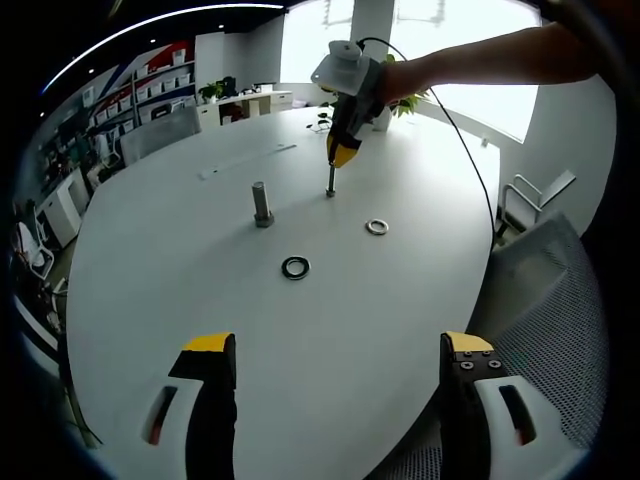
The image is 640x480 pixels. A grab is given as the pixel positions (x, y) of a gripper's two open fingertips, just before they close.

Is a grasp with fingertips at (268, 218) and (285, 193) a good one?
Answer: No

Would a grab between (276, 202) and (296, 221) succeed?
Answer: No

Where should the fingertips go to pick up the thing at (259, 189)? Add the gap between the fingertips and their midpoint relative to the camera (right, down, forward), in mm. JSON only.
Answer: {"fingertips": [[248, 209], [273, 197]], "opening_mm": 42, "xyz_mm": [-102, -60, 287]}

